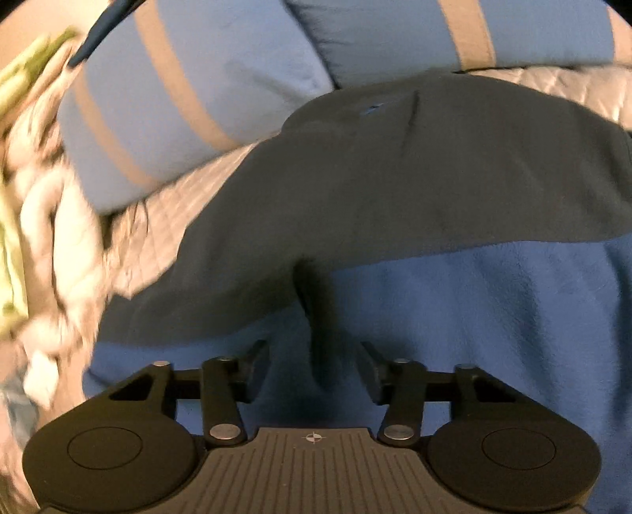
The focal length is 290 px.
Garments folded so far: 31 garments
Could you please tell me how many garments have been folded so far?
So far, 31 garments have been folded.
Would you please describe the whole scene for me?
A large piece of dark grey and blue fabric is spread out in front of the gripper, over a pale quilted surface. Pillows lie behind it, and rumpled bedding with some light green fabric is bunched up on the left. The gripper's black fingers and ribbed body are visible along the bottom of the view.
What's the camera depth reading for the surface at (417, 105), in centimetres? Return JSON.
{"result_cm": 18.4}
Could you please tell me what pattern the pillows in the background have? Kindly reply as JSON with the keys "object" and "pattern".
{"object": "pillows", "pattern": "stripes"}
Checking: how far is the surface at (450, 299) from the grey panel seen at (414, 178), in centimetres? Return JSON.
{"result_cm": 7.7}
